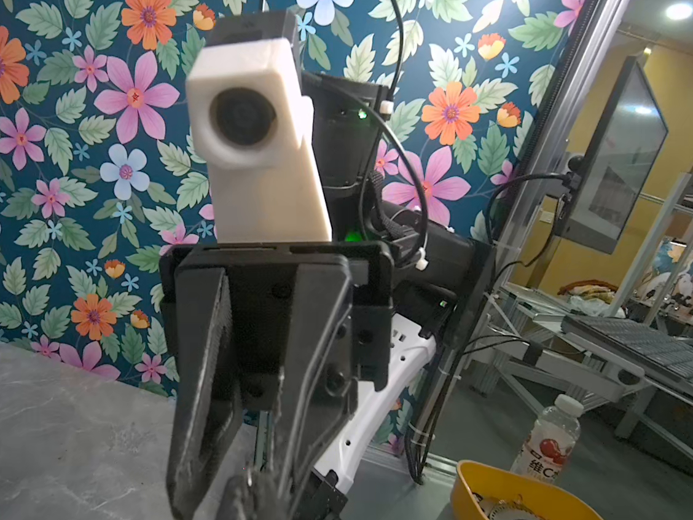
Query: Of the spot at column 144, row 504 and the spot at column 422, row 26, which one is farther from the camera?
A: the spot at column 144, row 504 B: the spot at column 422, row 26
Result: B
Query: Check: the spot at column 612, row 167 nearer than 40 in to camera?
A: No B: Yes
Result: B
Query: Could you estimate how far the spot at column 506, row 35 is from the camera?
A: 6.1 in B: 57.6 in C: 12.9 in D: 27.2 in
Result: D
Query: What's the spatial distance between the spot at column 144, row 504 and the spot at column 536, row 48?
A: 32.4 in B: 276.3 in C: 66.2 in D: 135.3 in
Result: A
Query: Where along the depth axis is the spot at column 325, row 69, counting from the camera?
A: 25.9 in B: 13.5 in
Result: A
Query: What depth does the camera see the spot at column 536, row 48 at?
A: 27.7 in B: 13.3 in
Result: A
Query: i need the depth for the spot at column 419, row 127
A: 57.1 in B: 27.7 in
Result: B
